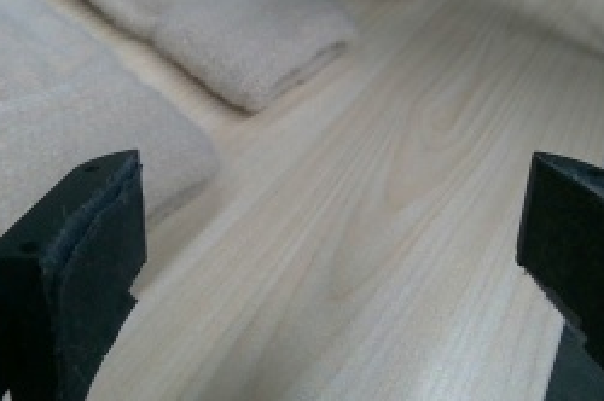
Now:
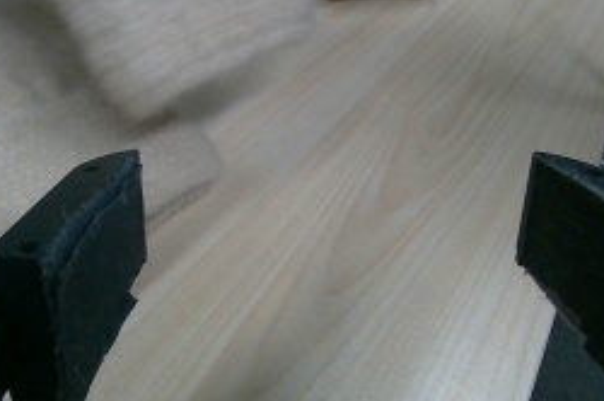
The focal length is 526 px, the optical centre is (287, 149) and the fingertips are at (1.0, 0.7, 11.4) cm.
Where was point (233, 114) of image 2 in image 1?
[229, 108]
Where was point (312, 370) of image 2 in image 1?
[317, 382]
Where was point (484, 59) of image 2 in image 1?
[488, 50]
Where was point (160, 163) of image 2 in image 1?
[154, 161]
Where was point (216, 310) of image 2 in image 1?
[215, 317]
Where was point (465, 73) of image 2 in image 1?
[468, 65]
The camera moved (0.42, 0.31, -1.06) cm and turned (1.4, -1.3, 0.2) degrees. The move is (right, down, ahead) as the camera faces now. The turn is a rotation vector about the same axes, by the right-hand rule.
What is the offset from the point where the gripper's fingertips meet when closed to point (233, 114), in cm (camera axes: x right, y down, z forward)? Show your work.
Same point in image 1: (229, 108)
Lens distortion: small
Corrected for the turn = (229, 108) rotated by (-1.4, 1.3, -0.2) degrees = (241, 121)
Shift in x = 241 - 233 = 8 px, too small to triangulate
Depth by eye ≈ 20.8 cm
Right of the camera = (x - centre x) * depth / focal length = (233 - 287) * 20.8 / 526 = -2.1 cm
Down from the camera = (y - centre y) * depth / focal length = (114 - 149) * 20.8 / 526 = -1.4 cm
Offset = (right, down, depth) - fingertips = (-2.1, -1.4, 20.8) - (1.0, 0.7, 11.4) = (-3.1, -2.1, 9.4) cm
Would the fingertips close on that exact spot? no
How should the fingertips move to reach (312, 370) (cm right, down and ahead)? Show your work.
Same point in image 1: (317, 382)
Lens distortion: small
Corrected for the turn = (317, 382) rotated by (-1.4, 1.3, -0.2) degrees = (330, 398)
Shift in y = 398 - 370 = 28 px
Pixels from centre = 398 - 149 = 249 px
Depth = (focal length * move down - pixels from centre * move ahead) / shift = (526 * 0.31 - 249 * (-1.06)) / 28 = (163.06 - (-263.94)) / 28 = 427 / 28 = 15.2 cm
Right of the camera = (x - centre x) * depth / focal length = (312 - 287) * 15.2 / 526 = 0.7 cm
Down from the camera = (y - centre y) * depth / focal length = (370 - 149) * 15.2 / 526 = 6.4 cm
Offset = (right, down, depth) - fingertips = (0.7, 6.4, 15.2) - (1.0, 0.7, 11.4) = (-0.3, 5.7, 3.8) cm
Would the fingertips close on that exact spot? no
